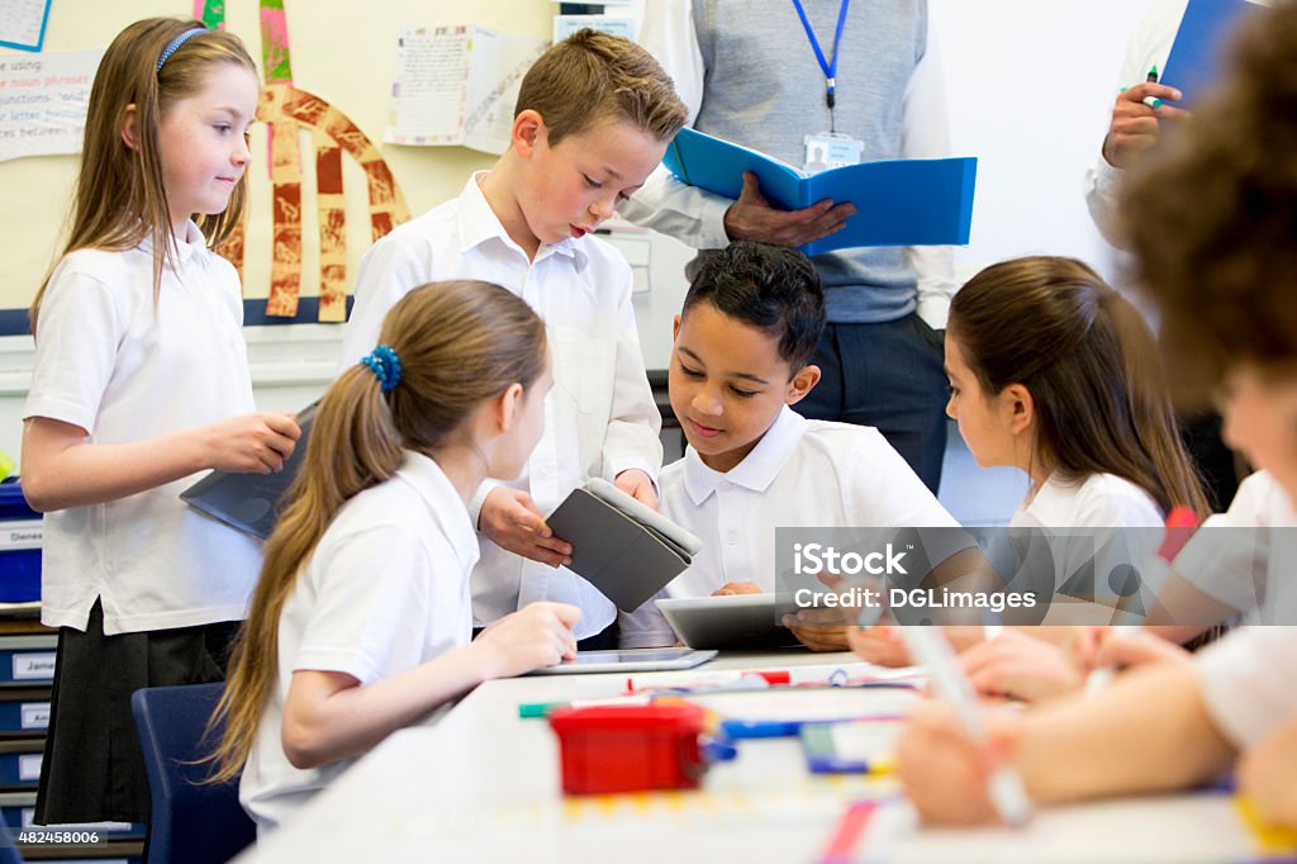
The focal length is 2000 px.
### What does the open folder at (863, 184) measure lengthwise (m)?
0.4

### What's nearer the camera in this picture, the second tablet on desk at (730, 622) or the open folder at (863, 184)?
second tablet on desk

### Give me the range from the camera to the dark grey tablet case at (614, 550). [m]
2.3

